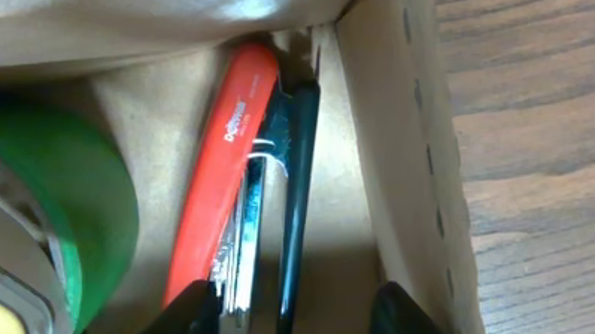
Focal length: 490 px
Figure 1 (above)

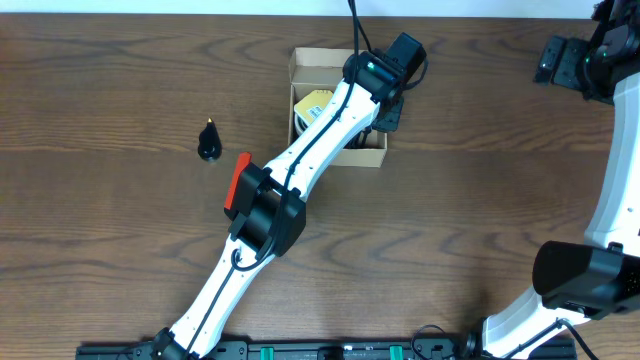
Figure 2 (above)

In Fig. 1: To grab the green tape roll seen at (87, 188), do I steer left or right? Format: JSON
{"result": "left"}
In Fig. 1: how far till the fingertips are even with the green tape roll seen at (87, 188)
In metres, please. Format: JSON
{"result_m": 0.051}
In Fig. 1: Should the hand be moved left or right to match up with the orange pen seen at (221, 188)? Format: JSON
{"result": "left"}
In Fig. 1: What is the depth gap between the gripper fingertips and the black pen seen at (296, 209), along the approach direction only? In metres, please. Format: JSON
{"result_m": 0.064}
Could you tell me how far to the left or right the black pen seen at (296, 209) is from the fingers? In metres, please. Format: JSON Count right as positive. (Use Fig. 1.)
{"right_m": 0.002}
